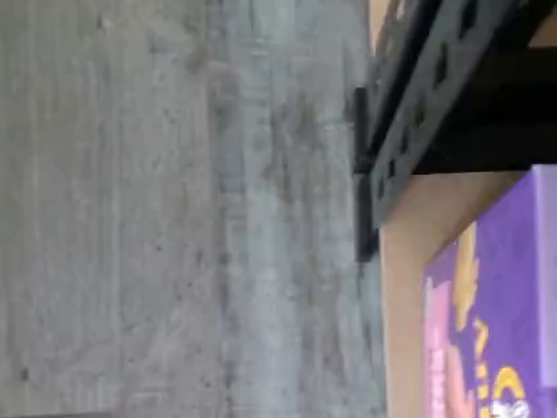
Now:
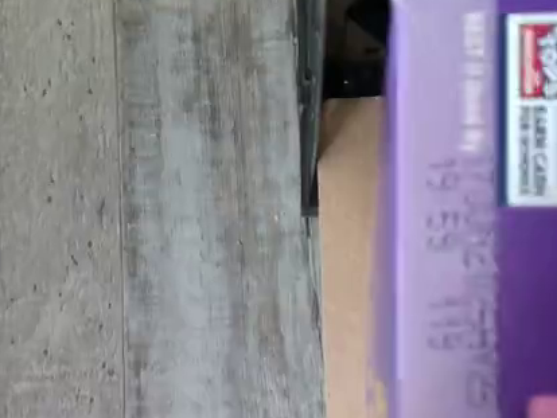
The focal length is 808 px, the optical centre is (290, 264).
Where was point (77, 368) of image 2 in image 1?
[181, 382]
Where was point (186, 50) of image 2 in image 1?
[265, 132]
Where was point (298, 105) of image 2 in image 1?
[353, 175]
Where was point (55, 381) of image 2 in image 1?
[165, 391]
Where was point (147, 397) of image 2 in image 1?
[236, 404]
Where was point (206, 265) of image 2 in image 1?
[281, 300]
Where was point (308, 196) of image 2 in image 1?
[362, 246]
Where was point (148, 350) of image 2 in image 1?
[237, 367]
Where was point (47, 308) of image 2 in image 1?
[158, 334]
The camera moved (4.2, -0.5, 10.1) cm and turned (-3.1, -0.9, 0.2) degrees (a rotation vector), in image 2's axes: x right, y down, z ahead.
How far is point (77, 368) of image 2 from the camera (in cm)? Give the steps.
Match in image 1: (181, 382)
Lens distortion: small
With the camera's turn undone = (181, 382) rotated by (3.1, 0.9, -0.2) degrees = (195, 338)
Shift in x = 195 - 77 = 118 px
Pixels from centre = 195 - 290 = -95 px
Depth = (focal length * move right - pixels from centre * move ahead) / shift = (808 * 4.2 - (-95) * 10.1) / 118 = (3393.6 - (-959.5)) / 118 = 4353.1 / 118 = 36.9 cm
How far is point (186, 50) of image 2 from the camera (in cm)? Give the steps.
Match in image 1: (265, 132)
Lens distortion: small
With the camera's turn undone = (265, 132) rotated by (3.1, 0.9, -0.2) degrees = (277, 87)
Shift in x = 277 - 186 = 91 px
Pixels from centre = 277 - 290 = -13 px
Depth = (focal length * move right - pixels from centre * move ahead) / shift = (808 * 4.2 - (-13) * 10.1) / 91 = (3393.6 - (-131.3)) / 91 = 3524.9 / 91 = 38.7 cm
